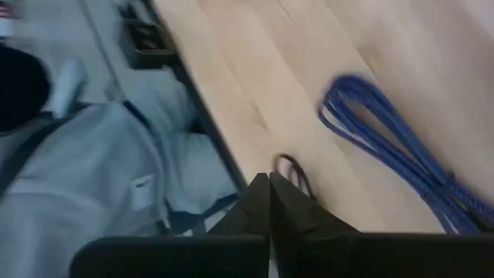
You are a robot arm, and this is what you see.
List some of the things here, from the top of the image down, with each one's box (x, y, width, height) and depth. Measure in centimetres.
1. black plastic box: [119, 20, 59, 50], 26.2 cm
2. blue rope bundle: [318, 75, 176, 159], 13.5 cm

